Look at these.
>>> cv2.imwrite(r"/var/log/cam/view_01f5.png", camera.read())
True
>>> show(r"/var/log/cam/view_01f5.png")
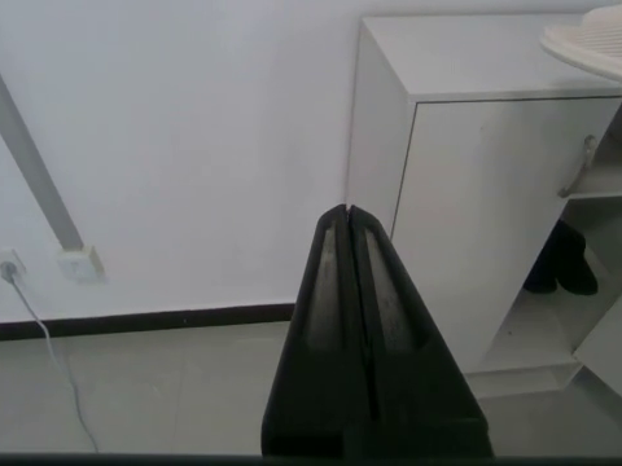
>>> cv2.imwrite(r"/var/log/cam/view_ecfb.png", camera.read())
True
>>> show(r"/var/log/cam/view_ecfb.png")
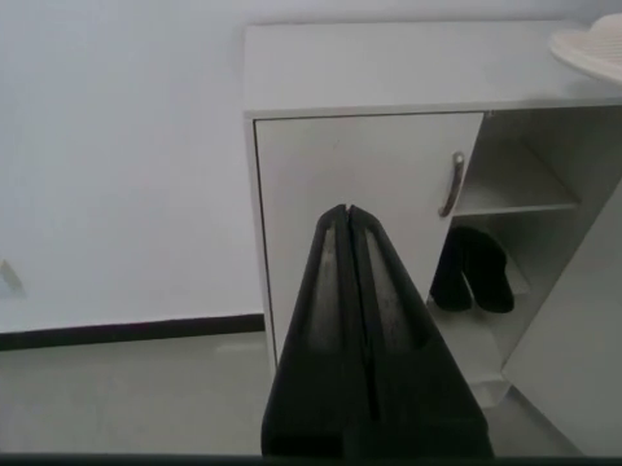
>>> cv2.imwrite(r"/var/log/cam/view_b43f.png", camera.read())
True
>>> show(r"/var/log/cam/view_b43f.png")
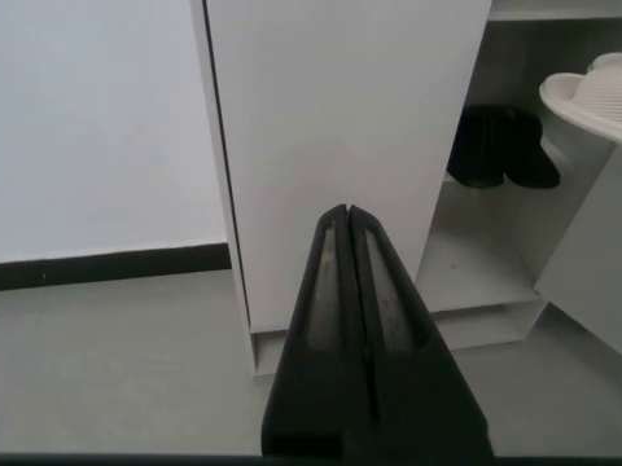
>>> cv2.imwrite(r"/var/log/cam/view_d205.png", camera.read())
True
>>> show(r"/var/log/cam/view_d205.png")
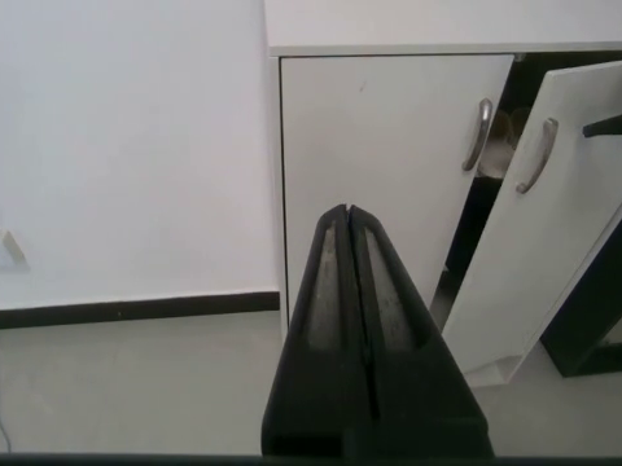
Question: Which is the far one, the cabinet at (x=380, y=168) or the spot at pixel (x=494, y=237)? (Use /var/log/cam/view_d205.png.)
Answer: The spot at pixel (x=494, y=237).

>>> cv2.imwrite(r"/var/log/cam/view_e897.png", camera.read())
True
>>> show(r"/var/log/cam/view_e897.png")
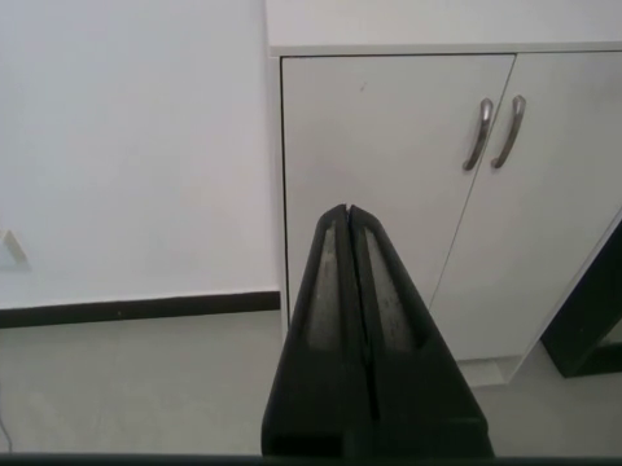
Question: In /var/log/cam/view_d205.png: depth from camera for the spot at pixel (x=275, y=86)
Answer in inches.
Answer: 14.7 in.

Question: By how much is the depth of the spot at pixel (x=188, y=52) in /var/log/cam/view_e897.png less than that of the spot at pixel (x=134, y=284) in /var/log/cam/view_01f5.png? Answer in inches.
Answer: 11.8 in.

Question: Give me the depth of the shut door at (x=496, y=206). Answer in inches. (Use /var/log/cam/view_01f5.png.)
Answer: 19.9 in.

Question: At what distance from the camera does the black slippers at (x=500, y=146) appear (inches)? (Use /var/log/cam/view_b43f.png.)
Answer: 22.9 in.

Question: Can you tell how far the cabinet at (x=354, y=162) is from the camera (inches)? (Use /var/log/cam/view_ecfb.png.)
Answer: 16.6 in.

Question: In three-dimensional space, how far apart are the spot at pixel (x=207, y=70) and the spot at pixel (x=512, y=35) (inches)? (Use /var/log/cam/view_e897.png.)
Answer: 16.3 in.

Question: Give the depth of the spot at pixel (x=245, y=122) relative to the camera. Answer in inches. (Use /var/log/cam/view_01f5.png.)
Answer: 26.9 in.

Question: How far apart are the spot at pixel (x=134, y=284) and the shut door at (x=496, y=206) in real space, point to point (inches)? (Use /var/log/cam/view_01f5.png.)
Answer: 29.1 in.

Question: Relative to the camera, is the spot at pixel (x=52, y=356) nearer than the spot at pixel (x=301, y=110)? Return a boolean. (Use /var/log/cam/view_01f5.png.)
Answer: False

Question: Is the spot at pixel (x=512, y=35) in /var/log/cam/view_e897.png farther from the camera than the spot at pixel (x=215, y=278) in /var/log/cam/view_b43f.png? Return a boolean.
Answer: False

